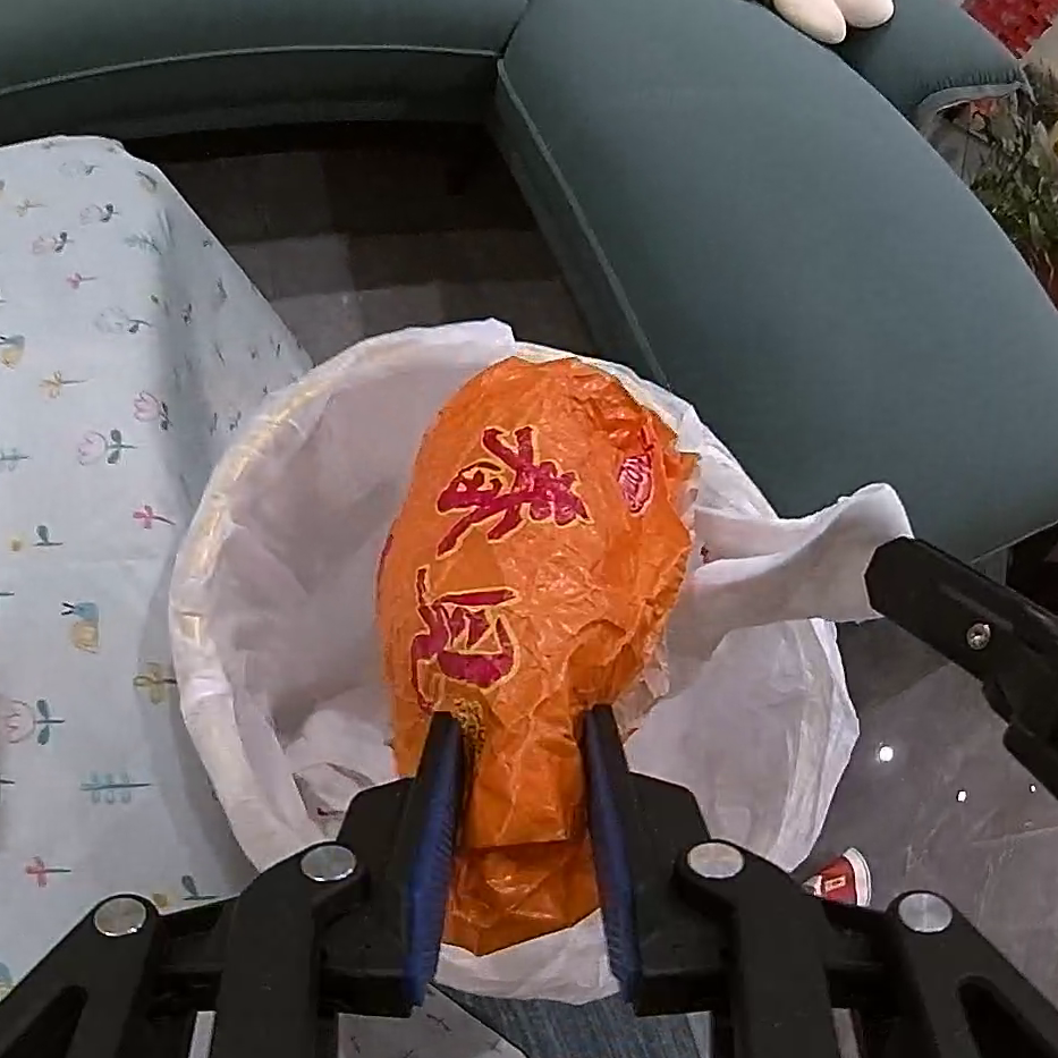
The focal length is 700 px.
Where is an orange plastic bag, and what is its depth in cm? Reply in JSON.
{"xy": [532, 566], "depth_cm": 12.9}
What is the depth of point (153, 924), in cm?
6.1
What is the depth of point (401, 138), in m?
1.03
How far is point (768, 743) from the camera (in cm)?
26.9
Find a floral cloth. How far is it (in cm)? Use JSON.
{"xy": [9, 356], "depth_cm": 23.8}
